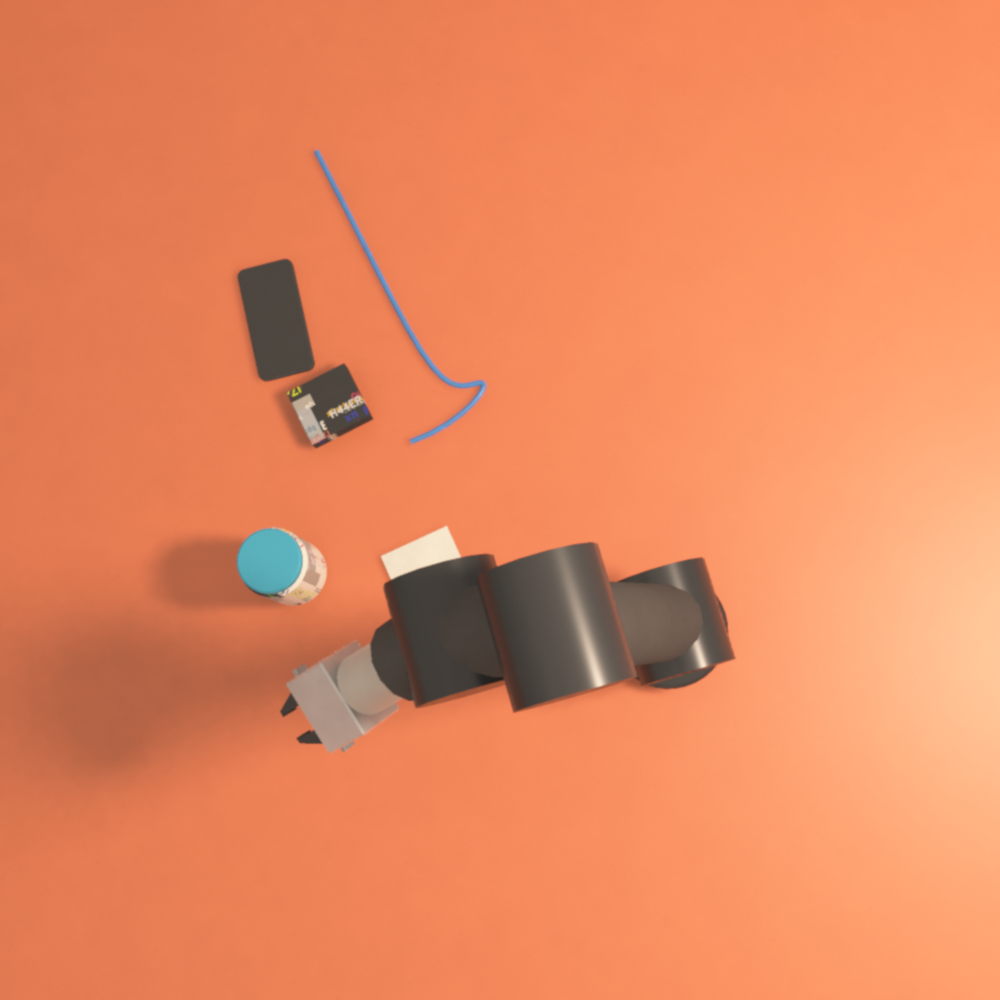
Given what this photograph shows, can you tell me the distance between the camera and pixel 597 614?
107.1cm

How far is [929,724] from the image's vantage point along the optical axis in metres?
1.576

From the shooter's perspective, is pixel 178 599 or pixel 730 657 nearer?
pixel 730 657

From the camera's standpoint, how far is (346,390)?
5.459 ft

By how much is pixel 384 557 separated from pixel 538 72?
0.621 m

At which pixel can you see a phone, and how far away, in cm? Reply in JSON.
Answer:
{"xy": [276, 320], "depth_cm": 170.2}

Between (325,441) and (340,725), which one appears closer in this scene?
(340,725)

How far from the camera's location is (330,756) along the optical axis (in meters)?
1.624

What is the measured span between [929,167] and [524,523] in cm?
63.6

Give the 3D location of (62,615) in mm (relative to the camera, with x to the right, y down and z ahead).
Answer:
(-516, 136, 1675)

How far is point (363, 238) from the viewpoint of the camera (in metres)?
1.712

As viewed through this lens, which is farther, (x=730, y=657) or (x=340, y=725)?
(x=730, y=657)

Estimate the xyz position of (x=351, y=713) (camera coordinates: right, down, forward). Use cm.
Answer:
(-13.4, 19.3, 128.5)

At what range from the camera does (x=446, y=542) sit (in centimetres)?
164.6

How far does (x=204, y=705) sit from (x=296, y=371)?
40.6 cm

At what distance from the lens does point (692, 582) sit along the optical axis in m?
1.430

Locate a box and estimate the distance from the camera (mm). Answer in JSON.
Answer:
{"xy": [329, 406], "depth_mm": 1663}

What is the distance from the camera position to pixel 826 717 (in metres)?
1.586

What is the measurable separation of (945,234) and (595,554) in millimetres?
803
